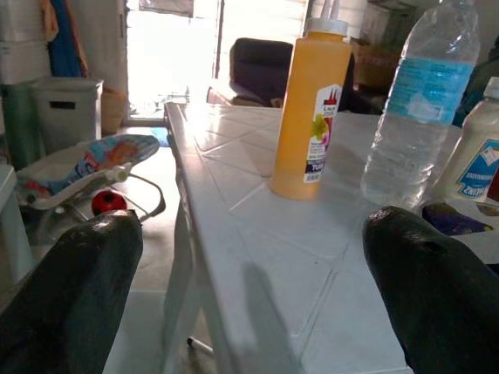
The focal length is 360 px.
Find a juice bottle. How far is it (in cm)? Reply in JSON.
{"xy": [321, 54], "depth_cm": 31.4}
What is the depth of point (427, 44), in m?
0.322
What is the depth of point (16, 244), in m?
1.006
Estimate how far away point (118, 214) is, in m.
0.091
